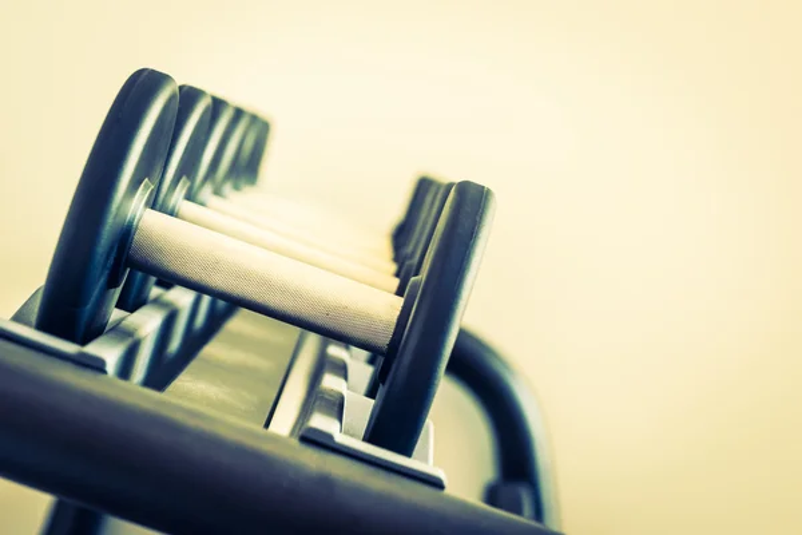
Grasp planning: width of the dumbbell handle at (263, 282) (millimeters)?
29 mm

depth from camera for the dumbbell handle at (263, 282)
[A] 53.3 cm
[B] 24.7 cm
A

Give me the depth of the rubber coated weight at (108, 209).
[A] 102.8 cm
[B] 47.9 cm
B

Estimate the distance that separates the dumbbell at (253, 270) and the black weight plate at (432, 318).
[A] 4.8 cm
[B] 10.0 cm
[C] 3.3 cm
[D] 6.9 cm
B

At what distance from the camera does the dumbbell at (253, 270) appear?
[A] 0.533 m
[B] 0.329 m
A

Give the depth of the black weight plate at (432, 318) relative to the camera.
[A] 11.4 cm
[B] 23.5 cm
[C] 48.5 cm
C

